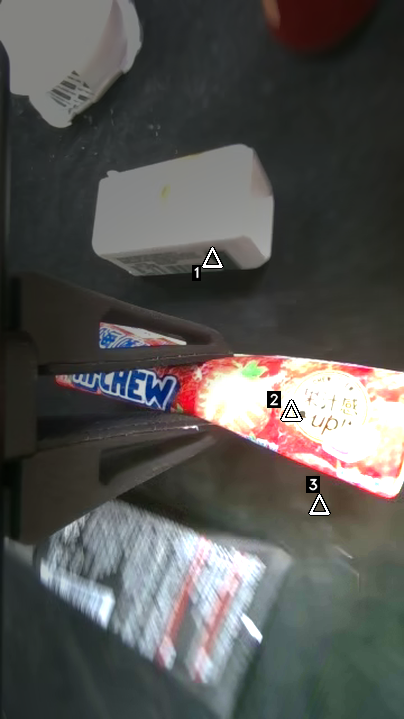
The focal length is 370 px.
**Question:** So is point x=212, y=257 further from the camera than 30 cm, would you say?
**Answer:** no

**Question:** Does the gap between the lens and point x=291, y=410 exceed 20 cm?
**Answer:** no

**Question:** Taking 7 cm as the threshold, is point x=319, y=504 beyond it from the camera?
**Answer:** yes

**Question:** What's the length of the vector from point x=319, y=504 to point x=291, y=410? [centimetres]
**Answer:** 7.8 cm

